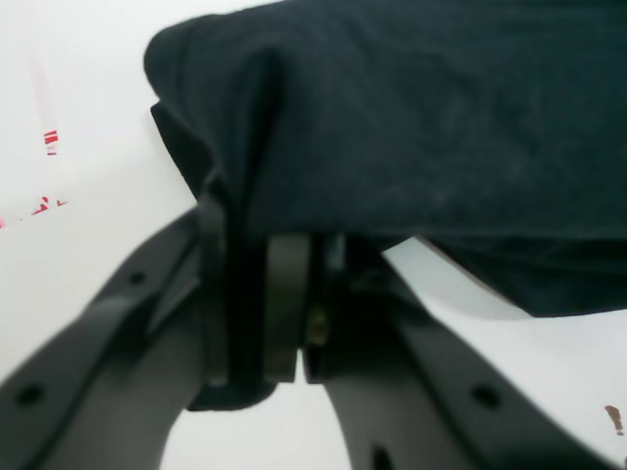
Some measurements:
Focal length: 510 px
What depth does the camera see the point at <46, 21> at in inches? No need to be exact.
11 inches

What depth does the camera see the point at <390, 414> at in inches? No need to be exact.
3 inches

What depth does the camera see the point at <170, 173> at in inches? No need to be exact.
10 inches

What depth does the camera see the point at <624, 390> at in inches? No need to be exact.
8 inches

